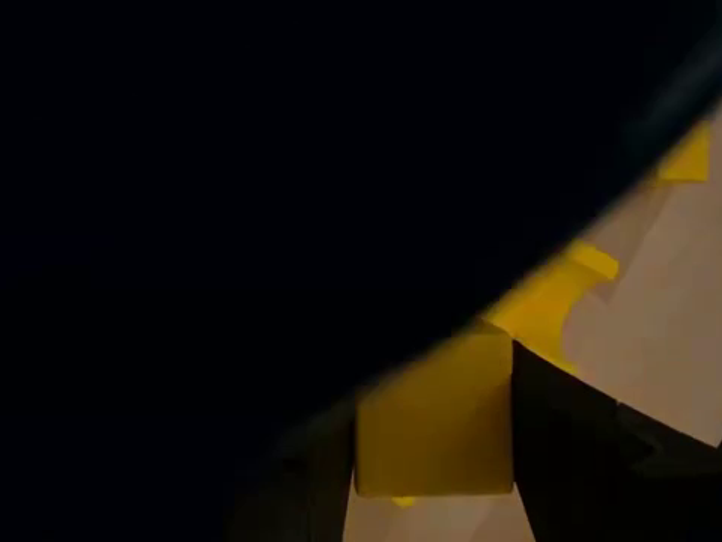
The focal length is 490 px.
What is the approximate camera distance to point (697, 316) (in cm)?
25.6

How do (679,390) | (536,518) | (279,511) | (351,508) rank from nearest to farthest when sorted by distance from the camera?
1. (279,511)
2. (536,518)
3. (351,508)
4. (679,390)

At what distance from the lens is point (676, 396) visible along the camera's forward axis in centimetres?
25.8

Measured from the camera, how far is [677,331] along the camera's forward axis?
0.834ft

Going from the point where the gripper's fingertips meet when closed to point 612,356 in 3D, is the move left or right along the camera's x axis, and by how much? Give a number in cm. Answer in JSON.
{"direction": "right", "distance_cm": 11.7}

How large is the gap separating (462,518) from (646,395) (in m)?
0.119

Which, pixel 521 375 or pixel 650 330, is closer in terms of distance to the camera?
pixel 521 375

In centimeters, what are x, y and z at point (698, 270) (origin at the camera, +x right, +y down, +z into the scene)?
(18.3, 0.0, 25.3)

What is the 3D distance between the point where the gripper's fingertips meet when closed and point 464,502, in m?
0.160

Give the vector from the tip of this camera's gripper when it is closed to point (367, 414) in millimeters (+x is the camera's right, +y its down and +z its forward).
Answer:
(-14, 8, -16)

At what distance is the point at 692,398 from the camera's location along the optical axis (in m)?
0.261

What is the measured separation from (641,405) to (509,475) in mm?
209

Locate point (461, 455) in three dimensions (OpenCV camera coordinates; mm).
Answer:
(19, 35, 91)

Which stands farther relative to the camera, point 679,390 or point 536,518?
point 679,390

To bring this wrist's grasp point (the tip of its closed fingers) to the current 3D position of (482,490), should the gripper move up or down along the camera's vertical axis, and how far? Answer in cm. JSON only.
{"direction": "down", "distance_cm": 2.1}

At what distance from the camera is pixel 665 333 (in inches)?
9.95

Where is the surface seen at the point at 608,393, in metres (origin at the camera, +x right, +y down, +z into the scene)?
(0.130, 0.064, 0.248)

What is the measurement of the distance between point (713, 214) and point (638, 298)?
64 millimetres

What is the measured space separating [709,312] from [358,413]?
25.3 cm

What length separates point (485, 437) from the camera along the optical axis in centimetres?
9.0

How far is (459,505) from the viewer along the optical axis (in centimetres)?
23.4

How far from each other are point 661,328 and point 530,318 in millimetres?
89

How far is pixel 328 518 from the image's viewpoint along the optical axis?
0.076 m

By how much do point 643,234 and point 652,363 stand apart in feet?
0.230

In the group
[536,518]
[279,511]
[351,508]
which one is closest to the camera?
[279,511]

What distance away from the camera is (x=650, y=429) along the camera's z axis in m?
0.064

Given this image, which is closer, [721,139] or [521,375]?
[521,375]
